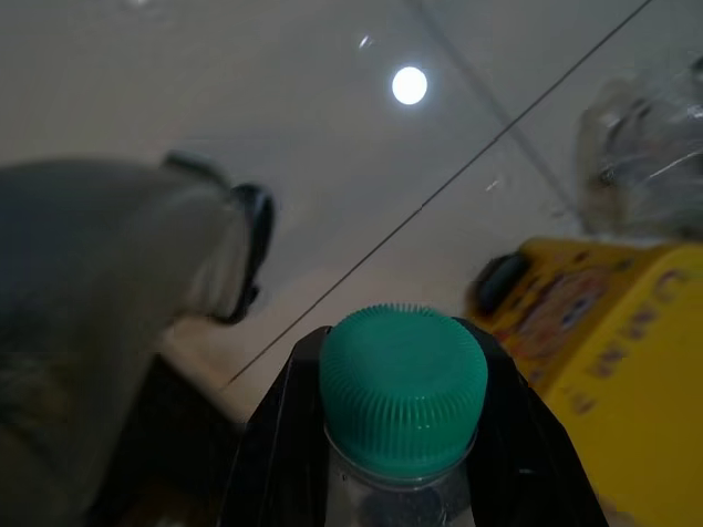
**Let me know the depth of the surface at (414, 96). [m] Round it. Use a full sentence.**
The estimated depth of the surface at (414, 96) from the camera is 0.61 metres.

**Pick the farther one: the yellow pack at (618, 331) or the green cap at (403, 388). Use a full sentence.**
Between the green cap at (403, 388) and the yellow pack at (618, 331), the one that lies farther from the camera is the yellow pack.

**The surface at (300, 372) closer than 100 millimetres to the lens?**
yes

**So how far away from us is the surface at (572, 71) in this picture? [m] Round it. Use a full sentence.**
From where the picture was taken, the surface at (572, 71) is about 0.61 metres away.

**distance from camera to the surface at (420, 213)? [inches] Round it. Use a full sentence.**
The estimated depth of the surface at (420, 213) from the camera is 25 inches.

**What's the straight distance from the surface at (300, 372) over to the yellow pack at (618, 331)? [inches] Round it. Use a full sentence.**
The real-world distance between the surface at (300, 372) and the yellow pack at (618, 331) is approximately 15 inches.

